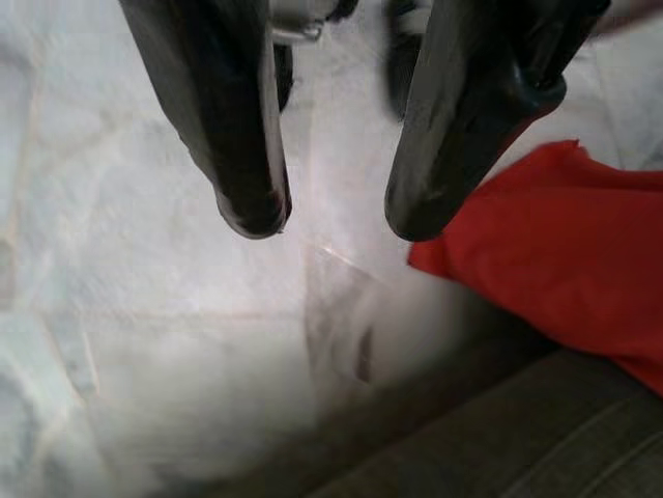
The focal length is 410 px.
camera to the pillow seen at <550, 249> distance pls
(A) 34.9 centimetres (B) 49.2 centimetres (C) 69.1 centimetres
(B)
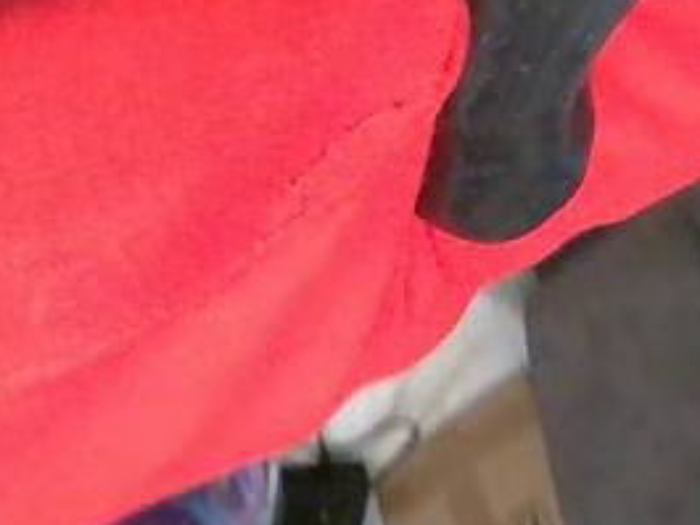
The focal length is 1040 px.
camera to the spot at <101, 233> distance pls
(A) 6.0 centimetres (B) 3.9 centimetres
(A)
